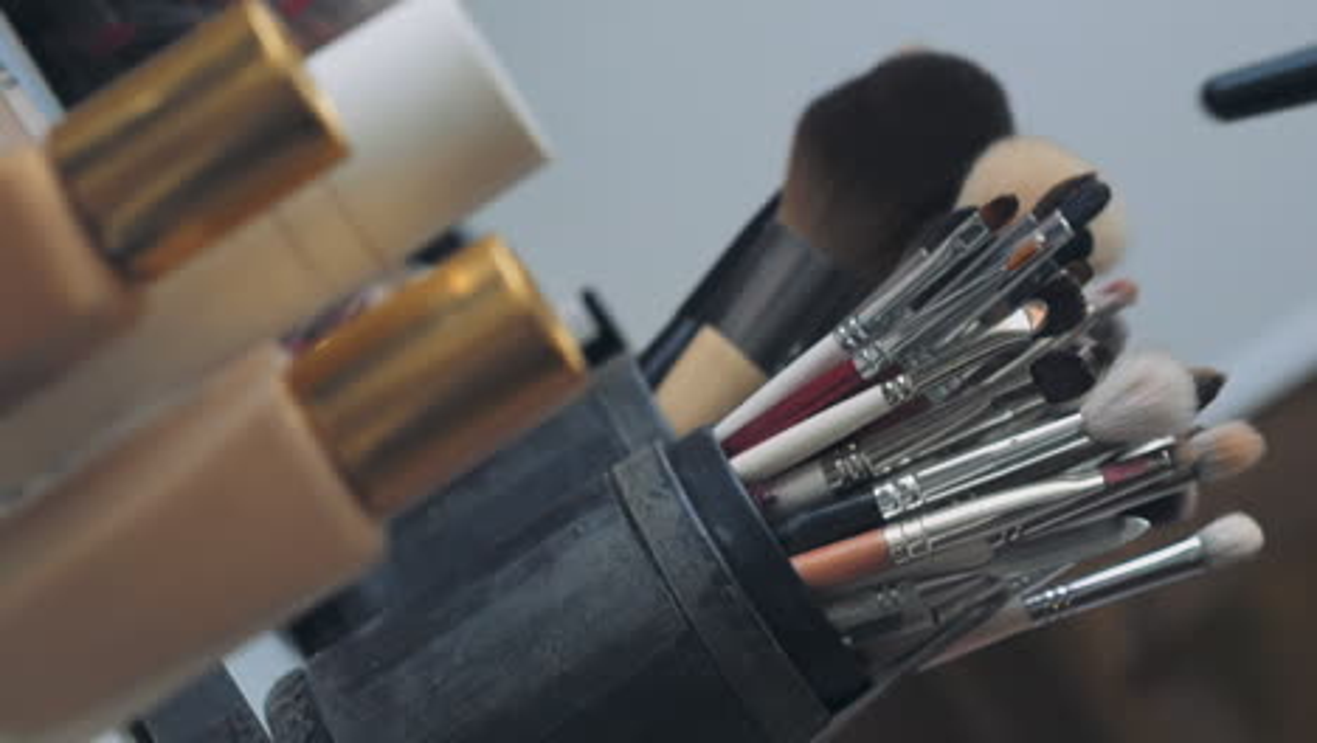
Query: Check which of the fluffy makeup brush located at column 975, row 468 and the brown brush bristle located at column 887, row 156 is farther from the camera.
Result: the brown brush bristle
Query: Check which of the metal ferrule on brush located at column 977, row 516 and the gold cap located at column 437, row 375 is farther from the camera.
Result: the metal ferrule on brush
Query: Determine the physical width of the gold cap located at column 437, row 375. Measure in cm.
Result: 2.7 cm
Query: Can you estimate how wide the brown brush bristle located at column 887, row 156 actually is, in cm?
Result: 3.7 cm
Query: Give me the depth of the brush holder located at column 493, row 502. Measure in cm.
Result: 44.2 cm
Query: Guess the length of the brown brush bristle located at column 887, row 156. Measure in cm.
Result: 5.4 cm
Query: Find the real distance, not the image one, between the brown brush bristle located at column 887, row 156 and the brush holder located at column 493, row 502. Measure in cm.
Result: 11.7 cm
